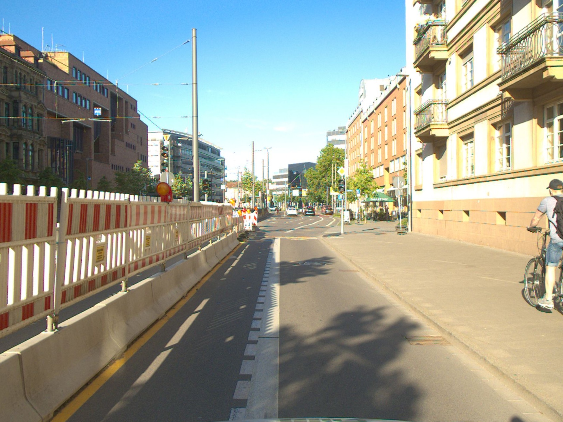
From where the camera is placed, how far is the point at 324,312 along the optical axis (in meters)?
8.41

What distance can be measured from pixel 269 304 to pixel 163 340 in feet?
8.99

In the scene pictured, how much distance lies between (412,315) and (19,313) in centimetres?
582

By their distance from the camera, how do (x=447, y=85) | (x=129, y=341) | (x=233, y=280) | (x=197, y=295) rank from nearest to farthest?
1. (x=129, y=341)
2. (x=197, y=295)
3. (x=233, y=280)
4. (x=447, y=85)

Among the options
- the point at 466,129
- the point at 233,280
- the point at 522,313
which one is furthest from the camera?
the point at 466,129

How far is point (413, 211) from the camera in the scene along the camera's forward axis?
103 feet

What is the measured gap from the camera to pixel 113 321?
19.4 feet

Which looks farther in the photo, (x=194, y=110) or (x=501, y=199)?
(x=194, y=110)

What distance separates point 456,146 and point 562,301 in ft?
54.7

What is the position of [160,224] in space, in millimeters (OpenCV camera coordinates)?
(-1780, 186, 8433)

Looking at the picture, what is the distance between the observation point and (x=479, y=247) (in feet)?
60.7

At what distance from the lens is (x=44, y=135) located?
67281mm

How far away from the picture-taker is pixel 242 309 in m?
8.55

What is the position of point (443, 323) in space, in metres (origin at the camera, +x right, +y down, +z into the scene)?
(2.13, 1.41, 7.43)

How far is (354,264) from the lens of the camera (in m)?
15.9

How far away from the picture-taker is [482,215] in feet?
66.3

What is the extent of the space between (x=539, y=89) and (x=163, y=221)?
11708mm

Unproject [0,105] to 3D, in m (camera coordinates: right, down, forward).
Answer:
(-28.46, -10.16, 58.01)

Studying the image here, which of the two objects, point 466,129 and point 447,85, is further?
point 447,85

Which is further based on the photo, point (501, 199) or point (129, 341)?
point (501, 199)

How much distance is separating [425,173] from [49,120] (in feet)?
191

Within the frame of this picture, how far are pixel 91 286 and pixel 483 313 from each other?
5.24 metres

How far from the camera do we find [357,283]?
1178 cm
